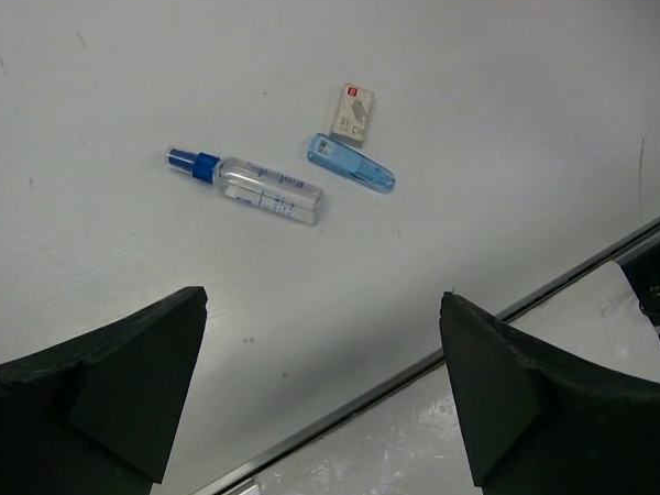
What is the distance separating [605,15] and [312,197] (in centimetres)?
44.9

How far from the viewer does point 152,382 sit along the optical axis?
0.361 feet

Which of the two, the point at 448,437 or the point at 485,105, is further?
the point at 485,105

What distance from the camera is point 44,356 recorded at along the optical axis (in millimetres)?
87

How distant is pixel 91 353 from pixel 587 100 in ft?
1.809

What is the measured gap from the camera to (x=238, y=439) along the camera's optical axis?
331mm

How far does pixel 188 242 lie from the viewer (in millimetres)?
355

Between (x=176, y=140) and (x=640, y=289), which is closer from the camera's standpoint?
(x=176, y=140)

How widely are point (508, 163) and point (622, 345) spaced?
0.696 ft

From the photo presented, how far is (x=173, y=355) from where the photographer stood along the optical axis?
4.82 inches

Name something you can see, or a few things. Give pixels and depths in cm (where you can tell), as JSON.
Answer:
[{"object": "blue clip", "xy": [352, 167], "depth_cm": 38.8}, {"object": "small whitish block", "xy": [353, 112], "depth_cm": 39.5}, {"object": "clear tube", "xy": [250, 187]}]

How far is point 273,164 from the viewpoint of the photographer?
385 millimetres

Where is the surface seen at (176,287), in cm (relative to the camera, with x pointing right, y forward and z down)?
(-12.2, 34.5, 3.2)

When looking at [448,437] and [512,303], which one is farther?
[512,303]

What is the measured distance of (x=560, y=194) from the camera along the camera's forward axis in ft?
1.458

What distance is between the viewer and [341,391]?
1.166 feet

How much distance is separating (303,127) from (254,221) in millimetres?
101

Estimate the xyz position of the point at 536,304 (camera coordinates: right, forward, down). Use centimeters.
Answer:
(19.9, 41.1, 5.5)
